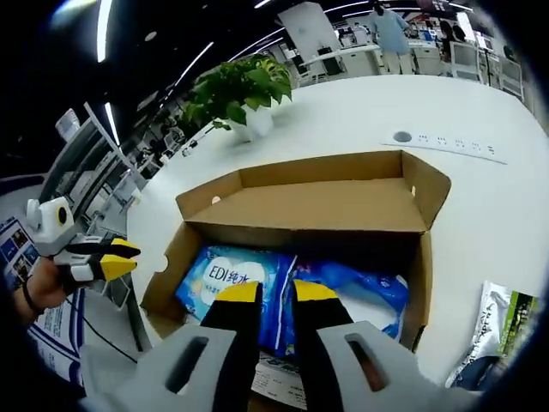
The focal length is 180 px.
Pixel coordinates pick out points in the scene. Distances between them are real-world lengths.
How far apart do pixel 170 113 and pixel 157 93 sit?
92.5 cm

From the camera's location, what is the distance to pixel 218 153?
685mm

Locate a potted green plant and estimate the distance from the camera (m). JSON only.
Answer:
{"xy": [244, 94], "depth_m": 0.437}

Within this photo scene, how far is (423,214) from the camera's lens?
104mm

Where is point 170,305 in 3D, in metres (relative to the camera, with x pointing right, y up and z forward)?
(-0.154, -0.151, 0.200)

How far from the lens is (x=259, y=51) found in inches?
166.63

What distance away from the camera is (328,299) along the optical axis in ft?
0.27

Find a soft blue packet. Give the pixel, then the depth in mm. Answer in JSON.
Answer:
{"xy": [236, 275], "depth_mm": 200}

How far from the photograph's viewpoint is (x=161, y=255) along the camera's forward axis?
394 mm

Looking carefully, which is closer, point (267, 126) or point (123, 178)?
point (267, 126)

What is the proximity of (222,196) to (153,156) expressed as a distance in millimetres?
5621

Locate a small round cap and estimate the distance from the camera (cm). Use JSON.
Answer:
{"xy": [402, 136], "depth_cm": 27.2}

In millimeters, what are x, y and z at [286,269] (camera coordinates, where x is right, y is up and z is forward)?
(11, -64, 167)

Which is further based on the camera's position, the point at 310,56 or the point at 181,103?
the point at 181,103

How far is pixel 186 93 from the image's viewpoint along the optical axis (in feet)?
15.63

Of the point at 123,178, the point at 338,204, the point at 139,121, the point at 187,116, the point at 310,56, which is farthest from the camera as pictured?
the point at 139,121

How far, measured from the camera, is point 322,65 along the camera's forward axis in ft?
10.79

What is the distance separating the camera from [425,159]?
21.6 cm

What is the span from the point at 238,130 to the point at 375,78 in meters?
0.63

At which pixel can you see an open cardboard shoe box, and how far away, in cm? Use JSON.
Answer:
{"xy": [429, 184], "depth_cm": 10.4}

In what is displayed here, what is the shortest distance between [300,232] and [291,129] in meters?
0.44
